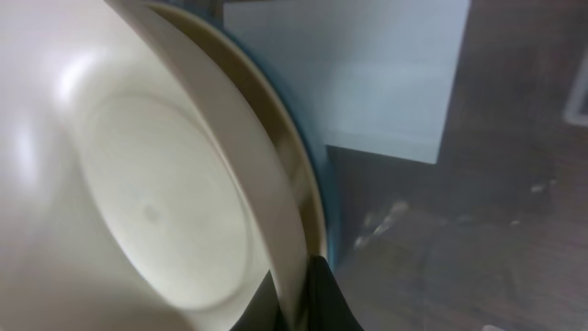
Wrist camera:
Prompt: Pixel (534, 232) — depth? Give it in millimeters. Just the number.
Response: 128

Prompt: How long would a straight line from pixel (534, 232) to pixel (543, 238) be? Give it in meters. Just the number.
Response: 0.004

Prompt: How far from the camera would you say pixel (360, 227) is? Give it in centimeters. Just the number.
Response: 16.8

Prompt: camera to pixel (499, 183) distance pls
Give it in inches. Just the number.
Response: 5.1

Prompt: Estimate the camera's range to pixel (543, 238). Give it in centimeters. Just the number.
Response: 12.7

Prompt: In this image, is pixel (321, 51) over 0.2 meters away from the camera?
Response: no

